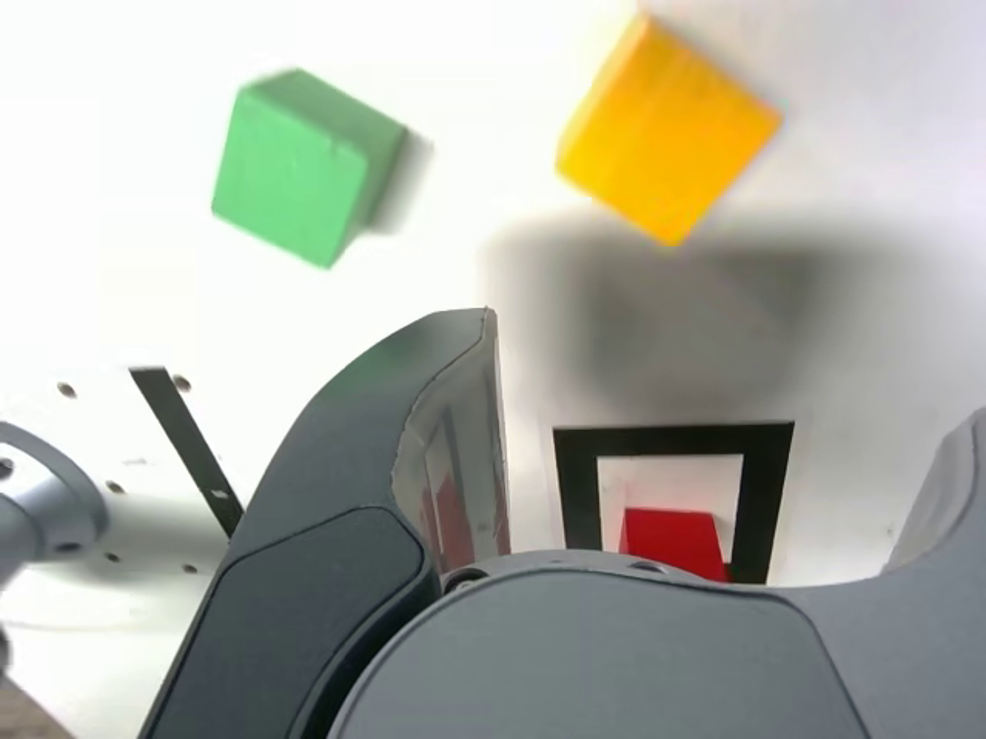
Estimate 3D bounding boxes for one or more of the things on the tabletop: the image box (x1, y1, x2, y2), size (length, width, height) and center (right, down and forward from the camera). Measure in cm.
green cube: [213, 71, 407, 266]; [4.2, 4.0, 4.0]; [-5.4, -6.4, 18.5] cm

